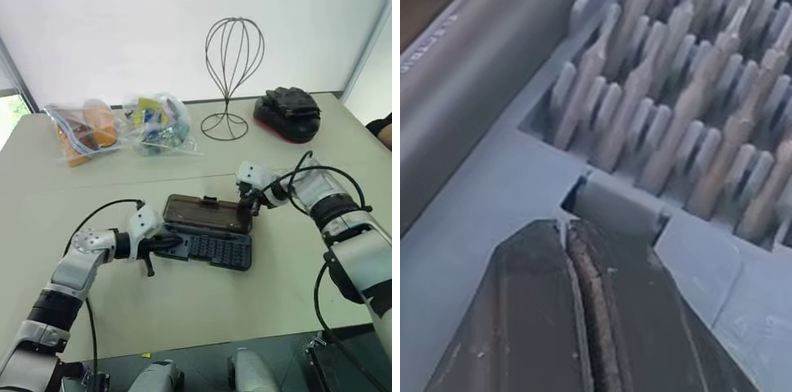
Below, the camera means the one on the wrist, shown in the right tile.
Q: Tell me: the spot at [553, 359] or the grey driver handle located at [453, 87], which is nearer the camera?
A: In this photo, of the spot at [553, 359] and the grey driver handle located at [453, 87], the one closer to the camera is the spot at [553, 359].
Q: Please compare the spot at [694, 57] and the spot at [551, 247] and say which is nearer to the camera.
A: When the spot at [694, 57] and the spot at [551, 247] are compared by distance to the camera, the closer is the spot at [551, 247].
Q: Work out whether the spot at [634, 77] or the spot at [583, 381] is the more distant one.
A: Measured from the camera, the farther of the spot at [634, 77] and the spot at [583, 381] is the spot at [634, 77].
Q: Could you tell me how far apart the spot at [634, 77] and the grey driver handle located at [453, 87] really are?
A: Taking depth into account, the spot at [634, 77] and the grey driver handle located at [453, 87] are 3.0 cm apart.
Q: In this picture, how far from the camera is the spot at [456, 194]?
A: The depth at the spot at [456, 194] is 11.4 cm.
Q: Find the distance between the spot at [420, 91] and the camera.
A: Relative to the camera, the spot at [420, 91] sits at a depth of 11.5 cm.
